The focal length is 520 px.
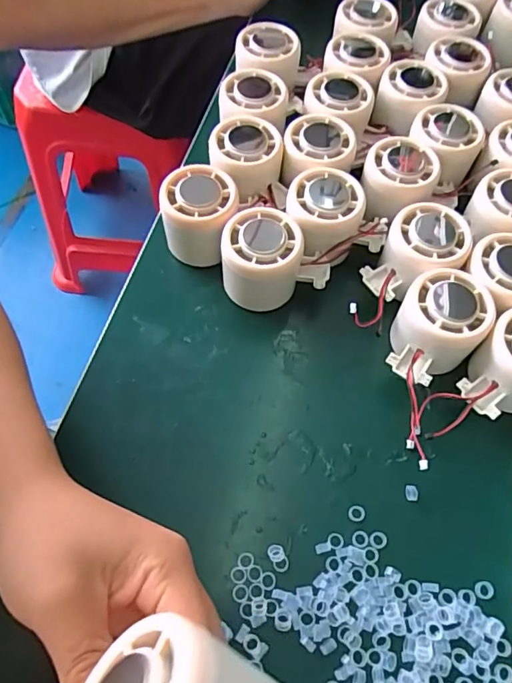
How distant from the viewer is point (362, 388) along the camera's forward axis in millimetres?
365

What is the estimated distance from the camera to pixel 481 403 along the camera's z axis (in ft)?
1.093

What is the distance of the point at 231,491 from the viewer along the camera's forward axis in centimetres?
32.9

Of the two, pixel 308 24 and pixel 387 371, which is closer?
pixel 387 371

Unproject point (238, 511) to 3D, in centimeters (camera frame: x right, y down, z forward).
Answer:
(-1.1, 10.5, 32.3)

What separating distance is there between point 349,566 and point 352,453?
0.226ft

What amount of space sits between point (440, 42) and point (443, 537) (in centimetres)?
39.8

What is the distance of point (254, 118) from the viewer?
1.310ft

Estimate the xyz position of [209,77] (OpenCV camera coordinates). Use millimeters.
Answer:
(-62, -346, 687)

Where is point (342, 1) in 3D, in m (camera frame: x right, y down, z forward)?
(0.077, -0.303, 0.466)

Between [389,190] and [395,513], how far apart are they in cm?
22.3

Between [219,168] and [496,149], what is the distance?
0.210 m

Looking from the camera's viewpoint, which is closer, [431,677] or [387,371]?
[431,677]

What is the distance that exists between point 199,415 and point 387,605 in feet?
0.525

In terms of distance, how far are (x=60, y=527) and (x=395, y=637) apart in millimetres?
196

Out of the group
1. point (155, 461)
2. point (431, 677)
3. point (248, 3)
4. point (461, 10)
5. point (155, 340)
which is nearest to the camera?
point (431, 677)

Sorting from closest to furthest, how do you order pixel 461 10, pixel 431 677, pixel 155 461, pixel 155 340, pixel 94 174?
1. pixel 431 677
2. pixel 155 461
3. pixel 155 340
4. pixel 461 10
5. pixel 94 174

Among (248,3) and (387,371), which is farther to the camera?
(248,3)

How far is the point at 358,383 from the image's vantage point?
0.367 meters

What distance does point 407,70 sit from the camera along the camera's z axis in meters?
0.433

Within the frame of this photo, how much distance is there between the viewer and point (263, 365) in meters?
0.369

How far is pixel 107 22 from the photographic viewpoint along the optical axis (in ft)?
1.679

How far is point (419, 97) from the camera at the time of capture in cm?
42.0
